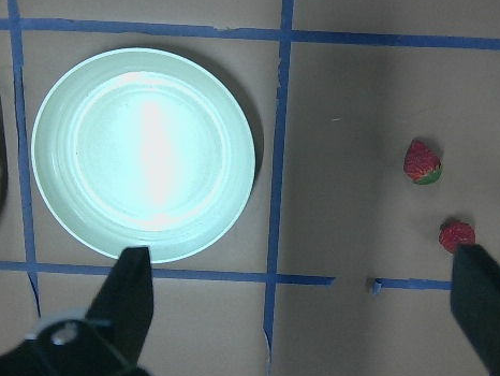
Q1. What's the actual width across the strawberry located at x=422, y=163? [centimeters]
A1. 3.5

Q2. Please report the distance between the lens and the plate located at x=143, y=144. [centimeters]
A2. 45.9

